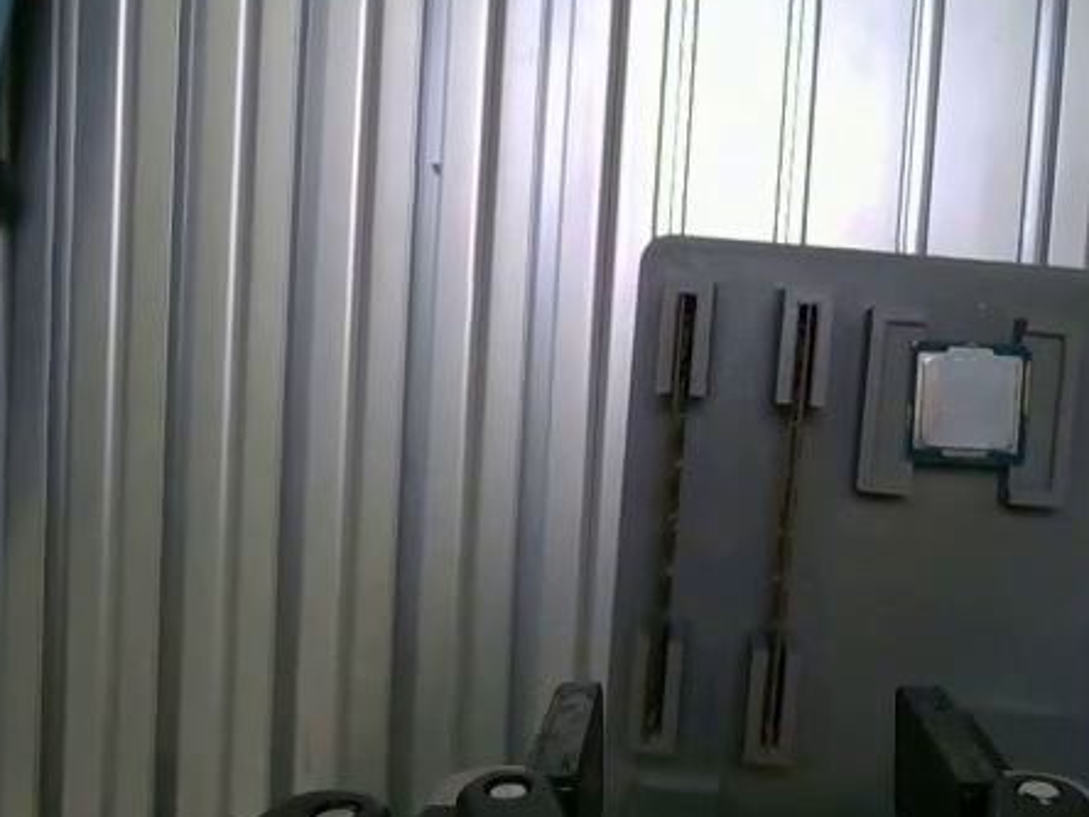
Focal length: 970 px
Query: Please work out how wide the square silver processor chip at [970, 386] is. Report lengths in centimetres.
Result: About 3.3 cm
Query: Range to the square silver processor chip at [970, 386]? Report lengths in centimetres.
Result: About 29.3 cm
